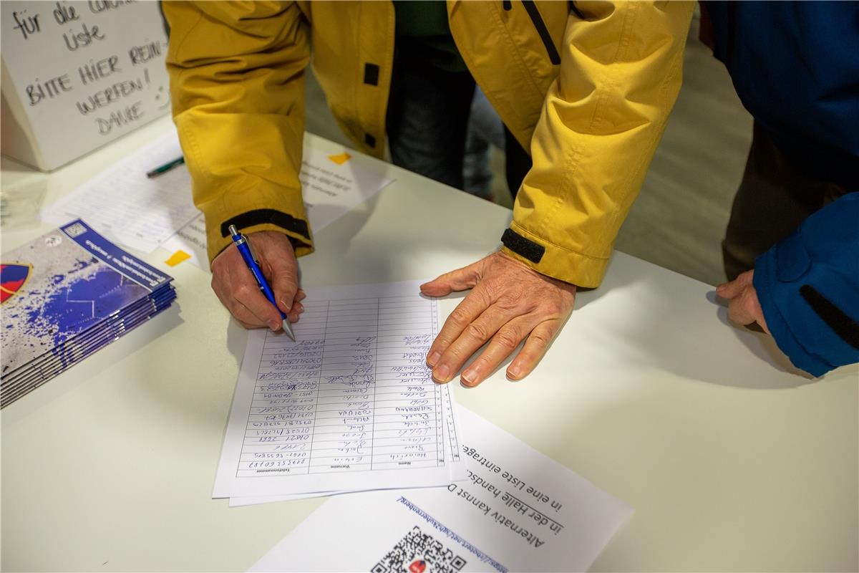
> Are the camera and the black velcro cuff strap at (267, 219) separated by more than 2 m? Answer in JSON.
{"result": false}
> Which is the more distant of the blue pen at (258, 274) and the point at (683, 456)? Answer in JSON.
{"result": "blue pen at (258, 274)"}
